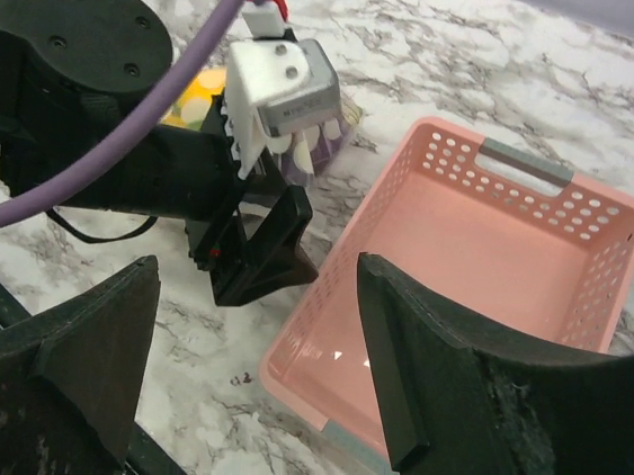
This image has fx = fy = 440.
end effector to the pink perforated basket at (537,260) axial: 157 millimetres
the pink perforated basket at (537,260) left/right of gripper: Right
